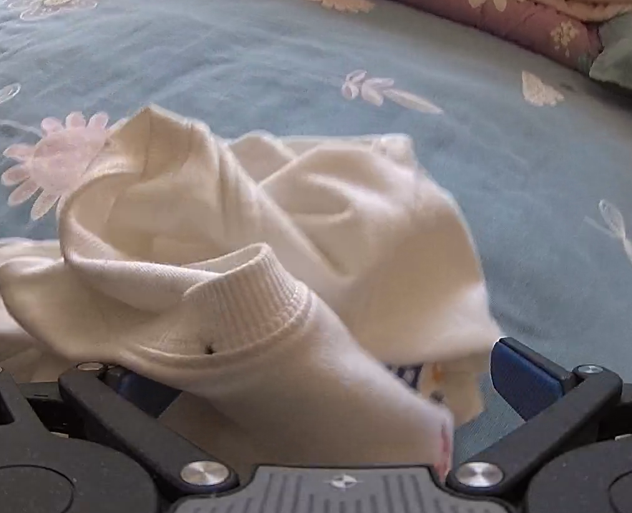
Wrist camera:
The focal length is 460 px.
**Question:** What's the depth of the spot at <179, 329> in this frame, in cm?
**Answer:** I'd estimate 10.6 cm.

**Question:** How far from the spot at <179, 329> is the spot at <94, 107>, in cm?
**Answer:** Approximately 34.5 cm.

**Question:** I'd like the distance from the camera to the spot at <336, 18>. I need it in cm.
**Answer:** 65.3 cm, roughly.

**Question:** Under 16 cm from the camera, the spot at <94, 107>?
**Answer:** No.

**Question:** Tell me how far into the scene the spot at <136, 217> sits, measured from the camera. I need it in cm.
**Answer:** Looks like 13.2 cm.

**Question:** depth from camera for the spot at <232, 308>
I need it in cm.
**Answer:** Its depth is about 10.3 cm.

